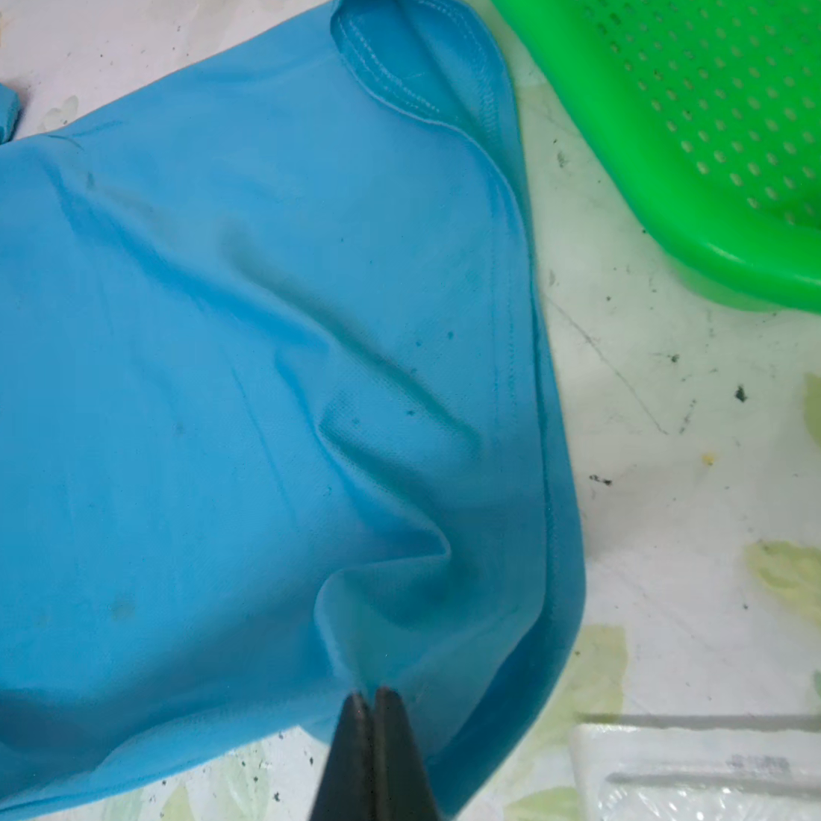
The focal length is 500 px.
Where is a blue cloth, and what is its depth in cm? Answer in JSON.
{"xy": [194, 492], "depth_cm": 26.3}
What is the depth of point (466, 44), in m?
0.250
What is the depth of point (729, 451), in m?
0.188
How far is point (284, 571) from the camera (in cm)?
23.8
